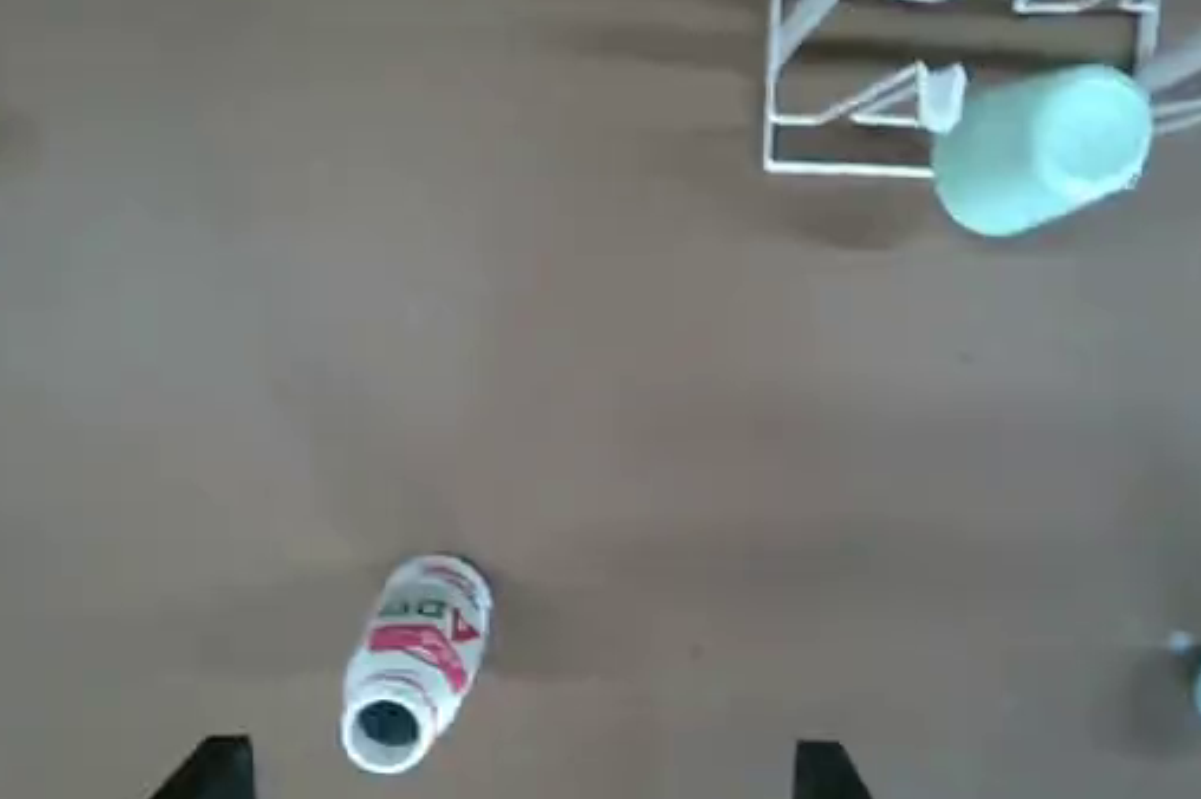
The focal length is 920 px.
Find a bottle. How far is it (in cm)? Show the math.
Position in the image: (422, 658)
Edge pixels: (360, 640), (470, 690)
Span in pixels = √((470 - 360)² + (690 - 640)²) = 121 px
Actual span ≈ 5.8 cm
Distance = focal length × actual span / span in pixels = 920 × 5.8 / 121 = 44.1 cm
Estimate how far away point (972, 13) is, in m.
0.541
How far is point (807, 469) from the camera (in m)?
0.574
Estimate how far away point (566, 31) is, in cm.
53.6
